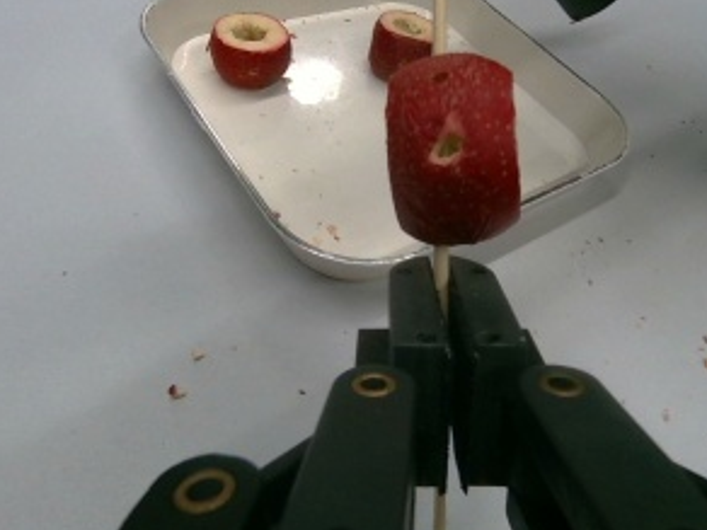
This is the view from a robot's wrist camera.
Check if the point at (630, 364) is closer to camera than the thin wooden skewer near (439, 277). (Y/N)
N.

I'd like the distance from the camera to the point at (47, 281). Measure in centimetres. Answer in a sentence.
The range from the camera to the point at (47, 281) is 15 cm.

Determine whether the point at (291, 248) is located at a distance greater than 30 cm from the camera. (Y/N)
N.

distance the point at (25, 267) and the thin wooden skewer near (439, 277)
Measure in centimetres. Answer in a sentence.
Measured in 3D, the distance from the point at (25, 267) to the thin wooden skewer near (439, 277) is 12 cm.

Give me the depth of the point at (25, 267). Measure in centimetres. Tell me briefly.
The depth at the point at (25, 267) is 15 cm.

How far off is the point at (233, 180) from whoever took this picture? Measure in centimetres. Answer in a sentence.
The range from the camera to the point at (233, 180) is 18 cm.

